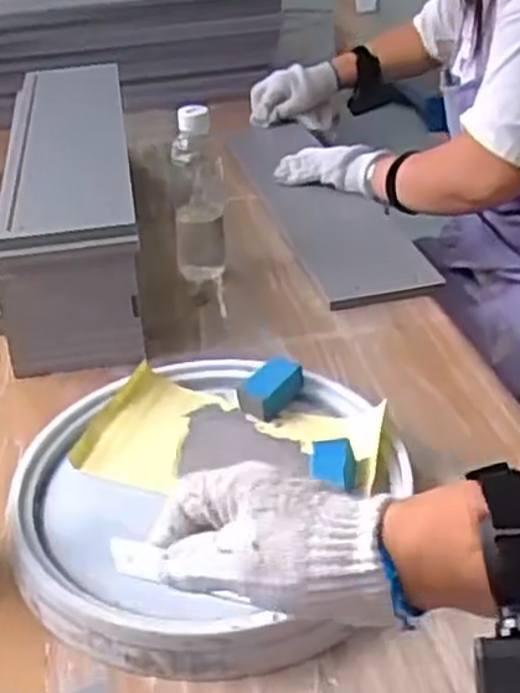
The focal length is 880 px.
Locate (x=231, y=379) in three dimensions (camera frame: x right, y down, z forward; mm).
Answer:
(-26, 30, 800)

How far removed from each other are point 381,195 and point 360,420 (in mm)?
513

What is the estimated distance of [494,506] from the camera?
1.327 ft

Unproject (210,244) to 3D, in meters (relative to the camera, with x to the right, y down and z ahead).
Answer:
(-0.058, -0.119, 1.027)

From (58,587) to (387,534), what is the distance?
269mm

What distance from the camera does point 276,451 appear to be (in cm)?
71.1

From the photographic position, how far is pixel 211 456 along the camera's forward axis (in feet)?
2.34

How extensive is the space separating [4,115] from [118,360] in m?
0.97

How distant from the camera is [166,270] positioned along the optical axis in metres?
1.09

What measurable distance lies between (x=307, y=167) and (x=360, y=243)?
0.430ft

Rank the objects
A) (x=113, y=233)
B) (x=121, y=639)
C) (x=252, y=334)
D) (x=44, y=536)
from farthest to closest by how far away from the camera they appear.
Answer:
1. (x=252, y=334)
2. (x=113, y=233)
3. (x=44, y=536)
4. (x=121, y=639)

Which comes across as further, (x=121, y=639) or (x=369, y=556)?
(x=121, y=639)

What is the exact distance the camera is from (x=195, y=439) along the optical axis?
2.429 ft

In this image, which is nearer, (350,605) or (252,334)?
(350,605)

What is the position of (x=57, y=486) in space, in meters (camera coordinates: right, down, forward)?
(-0.157, 0.109, 0.684)

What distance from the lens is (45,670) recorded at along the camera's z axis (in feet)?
1.90

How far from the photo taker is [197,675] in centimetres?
55.8

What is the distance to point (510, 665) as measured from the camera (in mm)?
390

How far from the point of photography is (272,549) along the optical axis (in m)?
0.42

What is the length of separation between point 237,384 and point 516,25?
499mm

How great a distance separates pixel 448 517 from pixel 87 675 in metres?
0.29

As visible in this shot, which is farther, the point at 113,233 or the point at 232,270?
the point at 232,270

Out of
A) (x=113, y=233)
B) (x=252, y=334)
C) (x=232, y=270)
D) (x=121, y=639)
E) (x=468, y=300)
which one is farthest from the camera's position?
(x=468, y=300)
